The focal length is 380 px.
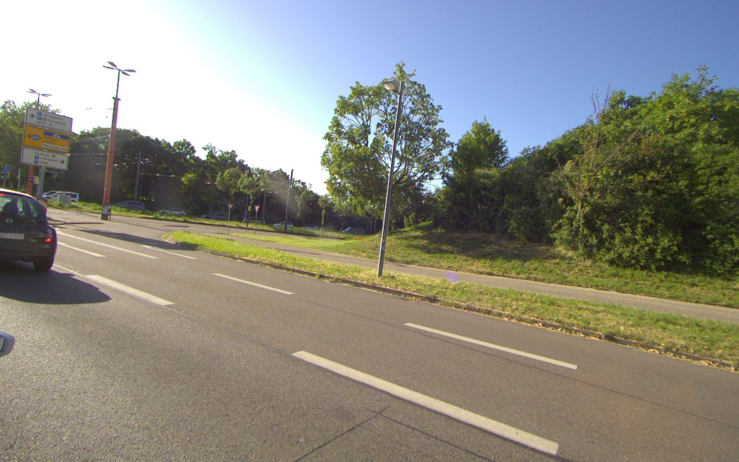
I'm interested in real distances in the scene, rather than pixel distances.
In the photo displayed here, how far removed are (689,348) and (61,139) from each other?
31.5 metres

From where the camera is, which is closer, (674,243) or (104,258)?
(104,258)

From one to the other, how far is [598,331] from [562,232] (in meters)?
10.7

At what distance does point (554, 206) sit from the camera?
1924cm

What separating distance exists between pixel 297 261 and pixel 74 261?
6.74 metres

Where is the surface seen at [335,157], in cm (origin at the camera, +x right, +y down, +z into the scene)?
(-231, -519, 2441)

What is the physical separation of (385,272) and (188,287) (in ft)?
24.3

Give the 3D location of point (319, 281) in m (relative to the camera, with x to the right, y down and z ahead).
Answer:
(-1.61, 1.20, 11.80)

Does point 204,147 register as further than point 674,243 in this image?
Yes

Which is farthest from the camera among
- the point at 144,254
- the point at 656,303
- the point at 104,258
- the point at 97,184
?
the point at 97,184

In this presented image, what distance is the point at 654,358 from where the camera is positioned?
22.8 ft

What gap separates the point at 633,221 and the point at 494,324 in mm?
12078

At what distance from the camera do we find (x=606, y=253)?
53.9ft

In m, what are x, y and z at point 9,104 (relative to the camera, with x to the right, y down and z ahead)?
(-67.31, -24.55, 70.71)

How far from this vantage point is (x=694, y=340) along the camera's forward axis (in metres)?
7.66

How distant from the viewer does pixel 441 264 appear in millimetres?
18097

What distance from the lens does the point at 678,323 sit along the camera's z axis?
8.69m

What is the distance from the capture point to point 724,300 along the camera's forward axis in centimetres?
1257

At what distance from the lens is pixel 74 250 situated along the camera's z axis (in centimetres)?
1175

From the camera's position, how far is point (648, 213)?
16.1 m

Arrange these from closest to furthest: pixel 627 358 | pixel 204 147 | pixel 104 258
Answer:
pixel 627 358 → pixel 104 258 → pixel 204 147

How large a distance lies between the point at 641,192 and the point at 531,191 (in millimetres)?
5544

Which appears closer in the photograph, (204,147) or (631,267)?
(631,267)
